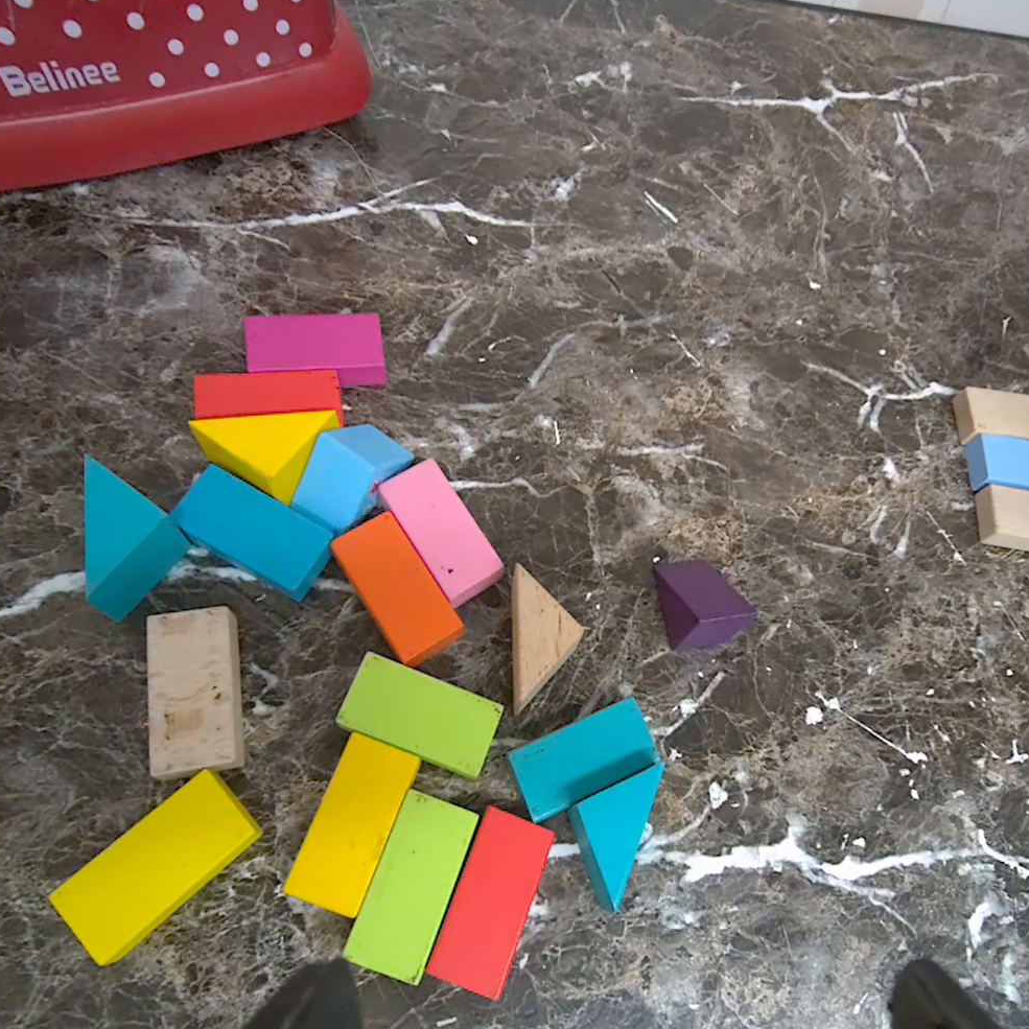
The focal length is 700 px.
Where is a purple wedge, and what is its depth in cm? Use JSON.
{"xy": [697, 606], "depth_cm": 31.0}
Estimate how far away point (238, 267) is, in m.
0.349
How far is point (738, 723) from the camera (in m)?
0.332
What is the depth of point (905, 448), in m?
0.408
